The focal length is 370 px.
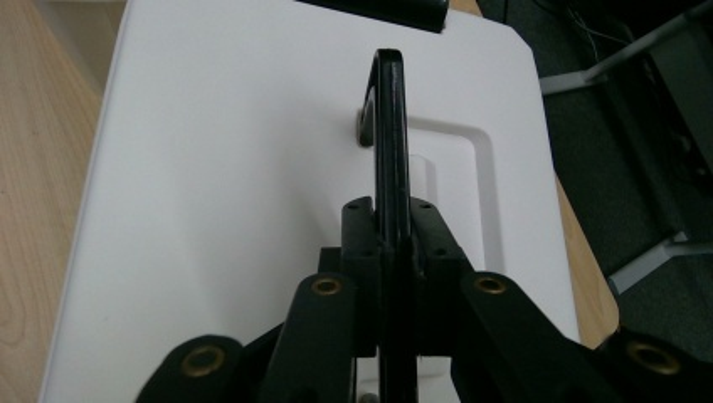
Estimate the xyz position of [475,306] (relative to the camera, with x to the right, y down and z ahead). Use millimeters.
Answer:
(22, 19, 66)

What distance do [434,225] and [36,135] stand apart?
0.284 metres

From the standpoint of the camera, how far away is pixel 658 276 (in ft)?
4.404

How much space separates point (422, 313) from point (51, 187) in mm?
272

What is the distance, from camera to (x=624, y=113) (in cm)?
148.8

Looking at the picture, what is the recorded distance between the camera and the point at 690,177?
149.3 cm

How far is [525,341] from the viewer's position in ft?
0.189

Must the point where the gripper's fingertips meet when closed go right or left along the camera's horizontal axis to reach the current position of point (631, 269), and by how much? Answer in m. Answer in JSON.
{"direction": "right", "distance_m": 0.966}

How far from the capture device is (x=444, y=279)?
0.250ft

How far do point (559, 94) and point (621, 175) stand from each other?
0.400m

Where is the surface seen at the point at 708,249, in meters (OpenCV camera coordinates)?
(1.242, 0.170, 1.279)

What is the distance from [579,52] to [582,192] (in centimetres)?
59.0

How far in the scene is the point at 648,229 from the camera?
4.540 feet

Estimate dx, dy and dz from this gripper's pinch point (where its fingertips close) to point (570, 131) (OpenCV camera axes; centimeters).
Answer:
(78.4, -26.2, 122.7)

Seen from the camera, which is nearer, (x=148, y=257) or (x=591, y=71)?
(x=148, y=257)

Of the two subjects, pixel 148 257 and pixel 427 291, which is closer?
pixel 427 291

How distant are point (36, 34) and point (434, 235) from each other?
1.058 ft

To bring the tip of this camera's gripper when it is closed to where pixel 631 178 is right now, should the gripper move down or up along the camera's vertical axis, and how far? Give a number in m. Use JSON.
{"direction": "up", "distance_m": 0.094}

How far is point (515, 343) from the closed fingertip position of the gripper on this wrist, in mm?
60

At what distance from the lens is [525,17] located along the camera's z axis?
4.514ft

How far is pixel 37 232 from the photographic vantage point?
23.3cm

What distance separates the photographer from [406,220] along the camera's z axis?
90mm

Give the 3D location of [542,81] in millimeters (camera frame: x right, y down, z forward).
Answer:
(668, -430, 1303)

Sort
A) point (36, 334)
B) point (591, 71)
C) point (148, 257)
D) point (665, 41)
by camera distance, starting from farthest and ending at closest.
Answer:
point (591, 71) → point (665, 41) → point (36, 334) → point (148, 257)

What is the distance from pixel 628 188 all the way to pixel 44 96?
1.700 meters

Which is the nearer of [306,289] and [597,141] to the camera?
[306,289]

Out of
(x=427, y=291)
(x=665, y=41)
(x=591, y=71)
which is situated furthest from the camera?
(x=591, y=71)
